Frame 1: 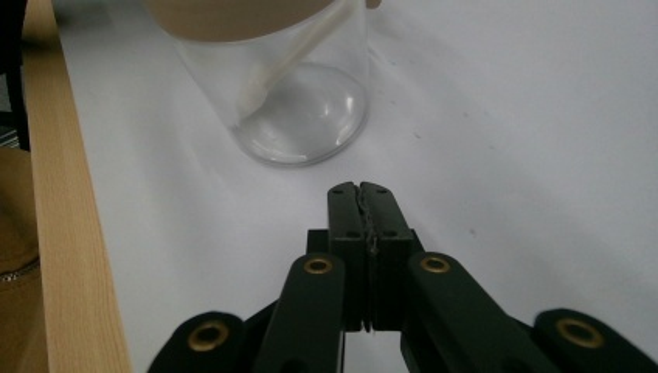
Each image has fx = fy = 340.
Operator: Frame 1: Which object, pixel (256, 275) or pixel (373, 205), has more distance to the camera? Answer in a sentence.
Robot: From the camera's viewpoint, the farther of pixel (256, 275) and pixel (373, 205) is pixel (256, 275).
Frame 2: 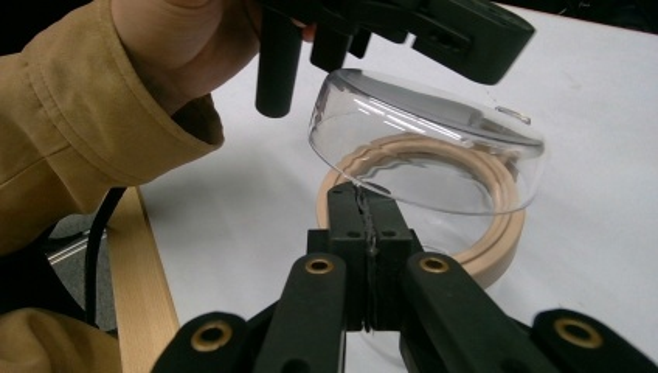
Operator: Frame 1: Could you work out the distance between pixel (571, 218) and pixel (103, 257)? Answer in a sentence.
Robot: The Euclidean distance from pixel (571, 218) to pixel (103, 257) measures 21.1 cm.
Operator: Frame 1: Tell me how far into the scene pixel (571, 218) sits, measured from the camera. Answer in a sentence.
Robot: The range from the camera to pixel (571, 218) is 13.9 cm.
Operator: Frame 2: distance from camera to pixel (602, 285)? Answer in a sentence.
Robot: The z-distance from the camera to pixel (602, 285) is 18.4 cm.
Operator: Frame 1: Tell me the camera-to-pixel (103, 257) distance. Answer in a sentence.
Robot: The distance between the lens and pixel (103, 257) is 16.0 cm.
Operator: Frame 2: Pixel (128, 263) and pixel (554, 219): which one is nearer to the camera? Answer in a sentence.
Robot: In the depth comparison of pixel (128, 263) and pixel (554, 219), the closer one is pixel (554, 219).
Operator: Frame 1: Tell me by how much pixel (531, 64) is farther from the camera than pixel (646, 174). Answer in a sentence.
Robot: The depth gap between pixel (646, 174) and the farther pixel (531, 64) is 3.6 cm.
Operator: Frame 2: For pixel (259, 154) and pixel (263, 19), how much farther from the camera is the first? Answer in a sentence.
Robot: The additional distance from the camera to pixel (259, 154), beyond pixel (263, 19), is 13.7 cm.
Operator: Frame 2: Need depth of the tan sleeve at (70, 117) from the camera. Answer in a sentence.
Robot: The z-distance from the camera to the tan sleeve at (70, 117) is 19.2 cm.
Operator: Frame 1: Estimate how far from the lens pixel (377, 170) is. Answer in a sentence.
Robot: Pixel (377, 170) appears at a camera distance of 16.2 cm.
